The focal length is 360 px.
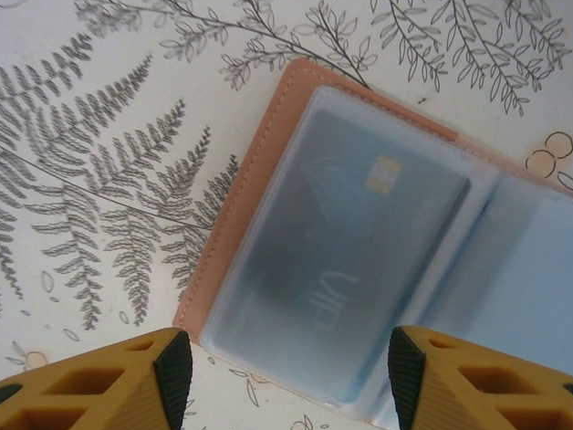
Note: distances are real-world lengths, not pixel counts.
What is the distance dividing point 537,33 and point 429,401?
113 millimetres

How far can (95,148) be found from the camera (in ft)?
0.415

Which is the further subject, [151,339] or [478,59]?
[478,59]

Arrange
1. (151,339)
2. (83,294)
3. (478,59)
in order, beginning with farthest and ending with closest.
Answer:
(83,294), (478,59), (151,339)

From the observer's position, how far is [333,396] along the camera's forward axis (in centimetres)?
12.4

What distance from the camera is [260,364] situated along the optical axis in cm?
12.4

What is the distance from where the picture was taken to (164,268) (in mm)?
131

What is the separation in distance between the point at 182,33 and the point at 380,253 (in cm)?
9.7

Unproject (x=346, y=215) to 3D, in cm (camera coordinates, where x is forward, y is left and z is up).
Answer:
(11.4, -1.9, 0.0)

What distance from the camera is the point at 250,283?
120 mm

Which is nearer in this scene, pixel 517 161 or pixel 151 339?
pixel 151 339

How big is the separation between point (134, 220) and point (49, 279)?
0.042 metres

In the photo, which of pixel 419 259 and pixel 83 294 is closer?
pixel 419 259

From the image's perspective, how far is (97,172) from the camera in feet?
0.419

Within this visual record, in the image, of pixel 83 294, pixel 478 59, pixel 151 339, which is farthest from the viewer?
pixel 83 294

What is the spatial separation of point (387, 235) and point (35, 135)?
0.127 m

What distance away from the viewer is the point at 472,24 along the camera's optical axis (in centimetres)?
11.2

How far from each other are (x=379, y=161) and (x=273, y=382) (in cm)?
8.4

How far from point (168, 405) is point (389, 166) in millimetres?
87

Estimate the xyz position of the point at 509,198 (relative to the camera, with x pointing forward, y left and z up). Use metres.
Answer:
(0.110, -0.069, 0.005)

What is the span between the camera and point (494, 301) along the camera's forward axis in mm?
114

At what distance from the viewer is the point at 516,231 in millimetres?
110

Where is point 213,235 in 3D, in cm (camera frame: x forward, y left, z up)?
(12.5, 2.5, -0.7)
